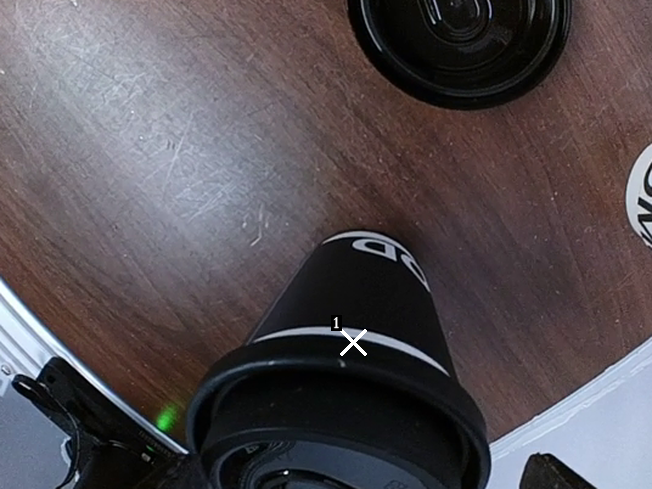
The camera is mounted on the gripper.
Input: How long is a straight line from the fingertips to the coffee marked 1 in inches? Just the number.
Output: 1.5
